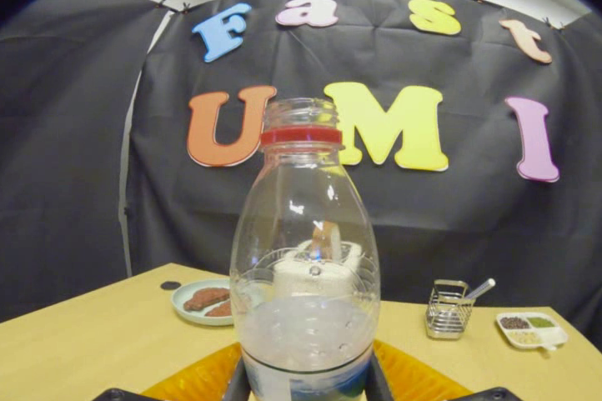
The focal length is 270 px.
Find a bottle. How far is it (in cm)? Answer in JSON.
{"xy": [303, 277], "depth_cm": 9.1}
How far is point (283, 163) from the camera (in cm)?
9.7
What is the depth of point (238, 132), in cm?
78.6
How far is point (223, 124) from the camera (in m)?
0.80
